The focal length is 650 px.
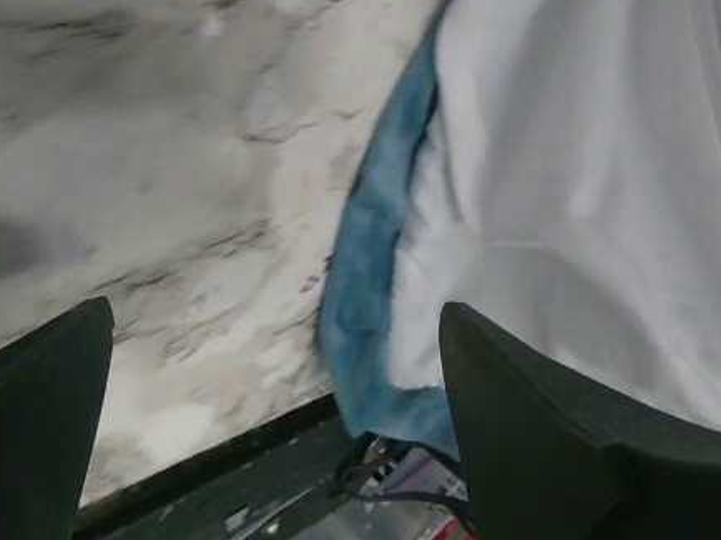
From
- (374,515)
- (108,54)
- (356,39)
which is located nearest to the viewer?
(108,54)

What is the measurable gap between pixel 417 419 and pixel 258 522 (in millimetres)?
132

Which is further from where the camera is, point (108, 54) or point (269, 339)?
point (269, 339)

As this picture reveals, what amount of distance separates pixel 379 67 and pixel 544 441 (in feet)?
0.52

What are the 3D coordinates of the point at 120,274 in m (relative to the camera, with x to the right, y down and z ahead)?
(-0.067, 0.001, 0.177)

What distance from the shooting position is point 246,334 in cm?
25.2

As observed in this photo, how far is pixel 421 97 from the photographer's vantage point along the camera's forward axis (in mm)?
236

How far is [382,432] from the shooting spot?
0.33 metres

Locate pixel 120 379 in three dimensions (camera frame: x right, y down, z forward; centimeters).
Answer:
(-7.7, 3.5, 20.4)

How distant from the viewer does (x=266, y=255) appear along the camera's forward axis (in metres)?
0.23

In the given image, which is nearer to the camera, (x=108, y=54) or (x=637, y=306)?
(x=108, y=54)

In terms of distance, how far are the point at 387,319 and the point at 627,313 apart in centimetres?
10.3

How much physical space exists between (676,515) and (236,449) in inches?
10.86

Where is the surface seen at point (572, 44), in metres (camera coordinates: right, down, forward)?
(0.068, -0.073, 0.211)

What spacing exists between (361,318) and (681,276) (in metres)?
0.13

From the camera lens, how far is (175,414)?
24.4cm

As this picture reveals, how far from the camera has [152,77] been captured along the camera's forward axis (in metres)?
0.15

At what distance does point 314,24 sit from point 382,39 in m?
0.04

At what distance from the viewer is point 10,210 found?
0.14 meters

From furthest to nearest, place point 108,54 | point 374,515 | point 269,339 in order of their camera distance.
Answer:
point 374,515 > point 269,339 > point 108,54

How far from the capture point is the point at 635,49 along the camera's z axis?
204mm

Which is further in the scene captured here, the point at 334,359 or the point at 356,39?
the point at 334,359

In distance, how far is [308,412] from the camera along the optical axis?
35.6cm
